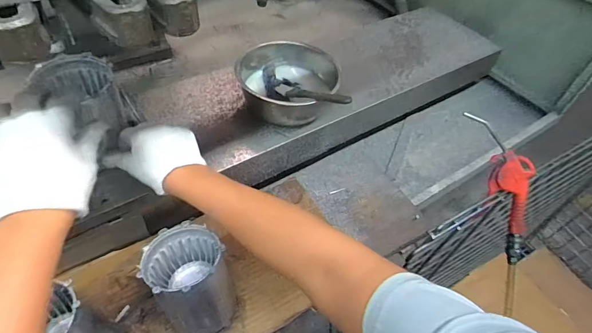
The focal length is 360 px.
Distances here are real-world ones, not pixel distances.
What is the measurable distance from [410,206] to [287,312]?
0.302 meters

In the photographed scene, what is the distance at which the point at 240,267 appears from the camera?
53.5 cm

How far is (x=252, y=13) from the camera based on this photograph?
1.131 meters

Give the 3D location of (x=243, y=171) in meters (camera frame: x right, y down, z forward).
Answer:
(-0.091, 0.008, 0.632)

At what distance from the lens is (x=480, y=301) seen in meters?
1.250

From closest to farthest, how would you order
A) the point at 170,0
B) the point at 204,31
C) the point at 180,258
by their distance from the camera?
the point at 170,0
the point at 180,258
the point at 204,31

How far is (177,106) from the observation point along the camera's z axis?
2.258ft

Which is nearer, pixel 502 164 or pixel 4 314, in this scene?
pixel 4 314

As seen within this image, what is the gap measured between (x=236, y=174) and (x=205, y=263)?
18.6cm

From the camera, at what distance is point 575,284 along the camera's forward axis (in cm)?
141.5

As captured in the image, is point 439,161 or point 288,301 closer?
point 288,301

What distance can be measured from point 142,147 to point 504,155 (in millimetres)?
533

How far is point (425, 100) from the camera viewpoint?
2.547ft

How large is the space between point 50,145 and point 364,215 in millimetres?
474

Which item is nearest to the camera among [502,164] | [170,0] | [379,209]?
[170,0]

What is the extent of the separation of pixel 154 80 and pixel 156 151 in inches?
21.54

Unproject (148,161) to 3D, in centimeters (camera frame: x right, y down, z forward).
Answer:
(-17.9, -0.7, 44.3)

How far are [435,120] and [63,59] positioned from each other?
0.808 metres

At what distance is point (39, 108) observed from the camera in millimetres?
333

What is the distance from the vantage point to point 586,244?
1.489 m

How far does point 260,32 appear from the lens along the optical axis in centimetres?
107.5

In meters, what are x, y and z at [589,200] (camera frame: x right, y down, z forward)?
(1.125, 0.130, 1.396)

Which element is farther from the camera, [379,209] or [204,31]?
[204,31]
